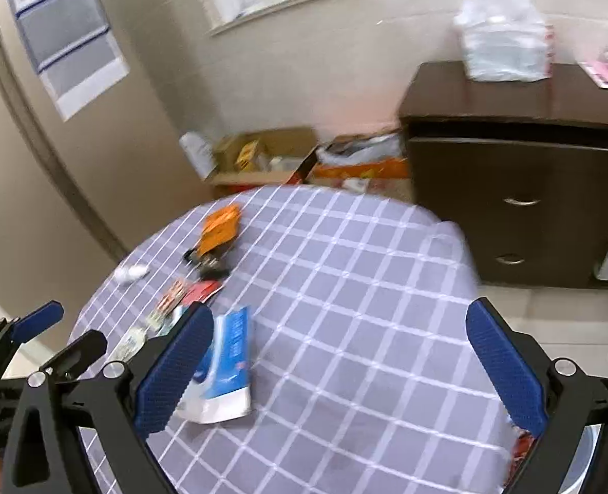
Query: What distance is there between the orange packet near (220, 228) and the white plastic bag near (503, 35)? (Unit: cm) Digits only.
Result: 74.4
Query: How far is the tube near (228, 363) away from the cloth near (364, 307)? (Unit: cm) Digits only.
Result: 13.4
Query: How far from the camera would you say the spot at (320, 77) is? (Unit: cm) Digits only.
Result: 107.1
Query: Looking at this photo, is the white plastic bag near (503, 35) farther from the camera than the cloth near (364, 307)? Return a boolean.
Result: True
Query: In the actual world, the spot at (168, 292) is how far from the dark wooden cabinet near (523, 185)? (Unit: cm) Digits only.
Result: 72.6
